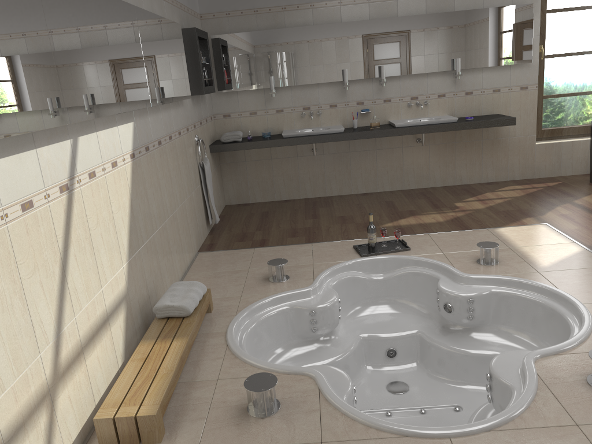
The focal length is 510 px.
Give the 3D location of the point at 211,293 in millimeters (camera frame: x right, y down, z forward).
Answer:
(-593, 500, 3589)

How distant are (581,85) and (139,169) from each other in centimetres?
516

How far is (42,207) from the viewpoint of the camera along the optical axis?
2.01 meters

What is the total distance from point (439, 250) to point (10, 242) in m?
3.07

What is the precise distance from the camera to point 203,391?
2.45 m

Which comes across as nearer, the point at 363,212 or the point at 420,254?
the point at 420,254

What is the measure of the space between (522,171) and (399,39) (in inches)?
82.8

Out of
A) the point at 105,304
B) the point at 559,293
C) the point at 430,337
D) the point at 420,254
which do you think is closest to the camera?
the point at 105,304

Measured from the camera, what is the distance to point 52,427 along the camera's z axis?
1.94 metres

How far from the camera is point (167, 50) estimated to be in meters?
3.76

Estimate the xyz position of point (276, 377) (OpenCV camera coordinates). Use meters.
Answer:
(-0.09, 0.69, 2.28)

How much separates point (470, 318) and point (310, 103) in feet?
10.7

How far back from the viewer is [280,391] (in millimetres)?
2397

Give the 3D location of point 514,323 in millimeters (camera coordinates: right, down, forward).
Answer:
(1414, 657, 3322)

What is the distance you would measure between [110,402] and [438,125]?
4260mm

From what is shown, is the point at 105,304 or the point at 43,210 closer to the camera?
the point at 43,210

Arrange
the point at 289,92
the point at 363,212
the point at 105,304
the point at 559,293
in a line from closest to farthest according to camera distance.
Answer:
the point at 105,304, the point at 559,293, the point at 363,212, the point at 289,92

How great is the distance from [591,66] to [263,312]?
16.1ft

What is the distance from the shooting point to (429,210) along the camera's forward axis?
510cm

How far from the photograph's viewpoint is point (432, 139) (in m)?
5.86

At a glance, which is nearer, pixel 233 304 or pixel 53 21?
pixel 53 21

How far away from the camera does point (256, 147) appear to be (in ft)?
17.8

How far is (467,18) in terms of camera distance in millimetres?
5425
